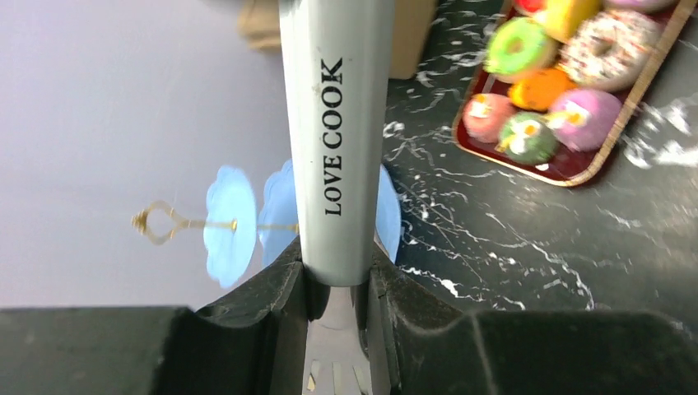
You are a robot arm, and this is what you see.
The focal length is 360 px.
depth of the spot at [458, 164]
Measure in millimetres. 451 mm
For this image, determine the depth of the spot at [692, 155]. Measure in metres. 0.282 m
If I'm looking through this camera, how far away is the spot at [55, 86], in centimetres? 48.2 cm
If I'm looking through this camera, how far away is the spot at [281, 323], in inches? 2.9 in
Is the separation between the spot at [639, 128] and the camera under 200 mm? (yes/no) no
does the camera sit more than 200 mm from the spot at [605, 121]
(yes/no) yes
